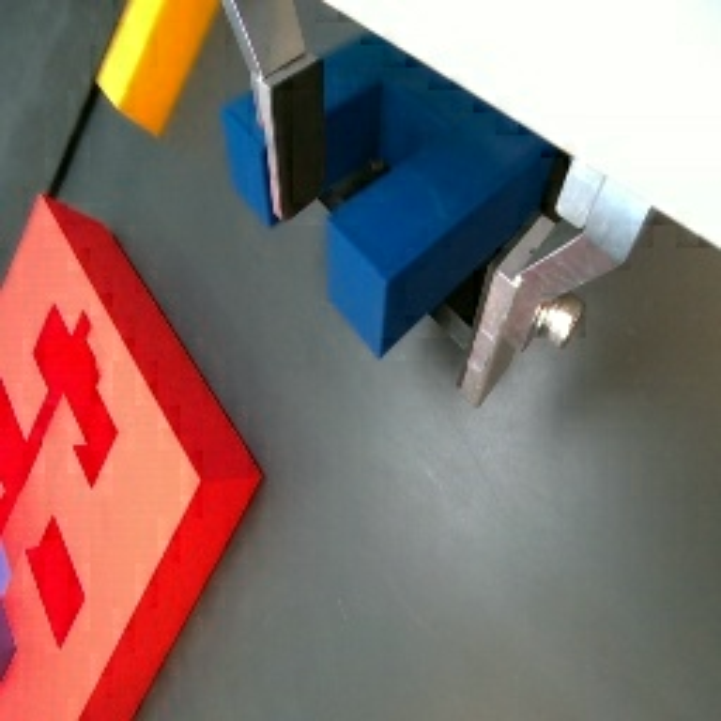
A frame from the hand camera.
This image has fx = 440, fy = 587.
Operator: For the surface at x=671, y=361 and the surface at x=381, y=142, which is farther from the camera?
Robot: The surface at x=381, y=142.
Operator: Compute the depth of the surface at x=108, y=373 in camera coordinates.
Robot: Approx. 26.4 cm.
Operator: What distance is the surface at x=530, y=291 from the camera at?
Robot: Approx. 10.7 cm.
